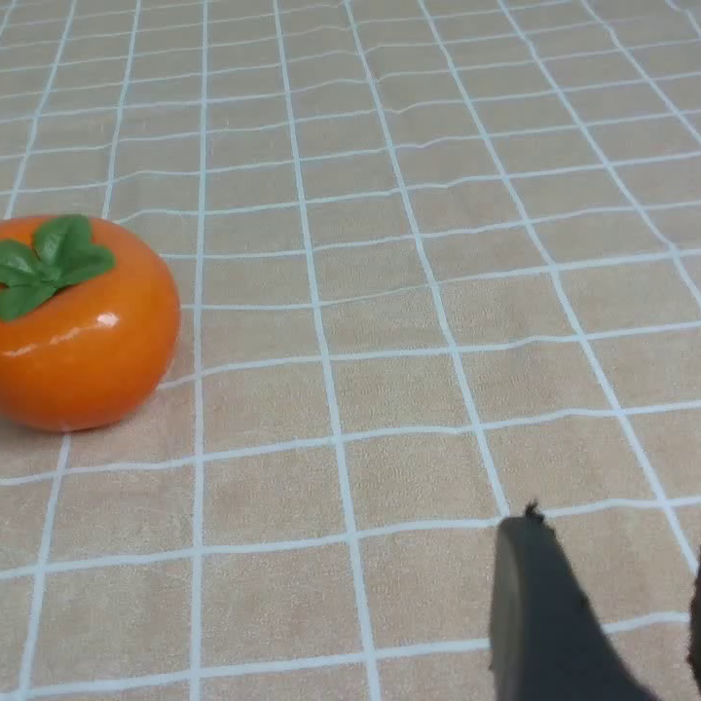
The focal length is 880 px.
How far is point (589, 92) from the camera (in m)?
0.457
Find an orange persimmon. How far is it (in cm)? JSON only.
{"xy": [55, 326], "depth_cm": 28.0}
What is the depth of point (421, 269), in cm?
36.4
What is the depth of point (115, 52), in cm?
56.7
